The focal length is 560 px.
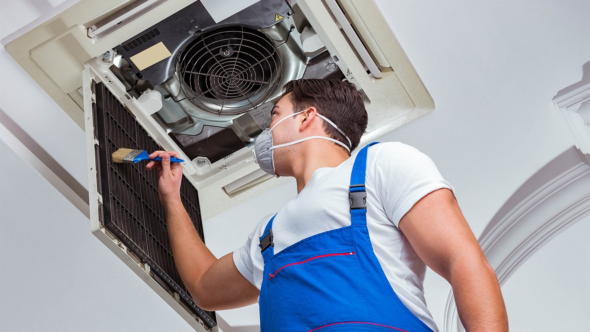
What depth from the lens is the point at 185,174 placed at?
2.38 metres

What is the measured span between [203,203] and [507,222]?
1.36m

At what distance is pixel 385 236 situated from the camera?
137 cm

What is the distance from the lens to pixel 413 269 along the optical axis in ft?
4.61

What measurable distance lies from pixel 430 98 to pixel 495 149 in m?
0.38

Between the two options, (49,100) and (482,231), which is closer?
(49,100)

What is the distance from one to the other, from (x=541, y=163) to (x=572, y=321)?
44.3 inches

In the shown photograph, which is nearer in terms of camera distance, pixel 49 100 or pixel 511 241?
pixel 49 100

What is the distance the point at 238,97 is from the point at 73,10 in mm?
697

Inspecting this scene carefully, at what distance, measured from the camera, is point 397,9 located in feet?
7.26

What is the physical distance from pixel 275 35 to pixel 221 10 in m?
0.25

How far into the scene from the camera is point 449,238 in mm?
1218

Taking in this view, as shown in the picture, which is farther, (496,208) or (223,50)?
(496,208)

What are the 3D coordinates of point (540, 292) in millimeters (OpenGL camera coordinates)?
(1331, -685, -3039)

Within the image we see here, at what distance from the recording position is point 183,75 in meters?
2.14

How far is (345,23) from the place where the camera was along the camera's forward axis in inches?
82.1

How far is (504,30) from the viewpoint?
2264 millimetres

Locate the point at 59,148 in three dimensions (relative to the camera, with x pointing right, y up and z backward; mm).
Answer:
(-954, 69, -2277)

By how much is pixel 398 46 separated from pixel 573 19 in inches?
28.7

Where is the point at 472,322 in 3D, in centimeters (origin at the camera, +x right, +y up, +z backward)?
(35, -31, -111)

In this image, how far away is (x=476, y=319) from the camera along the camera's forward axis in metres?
1.11
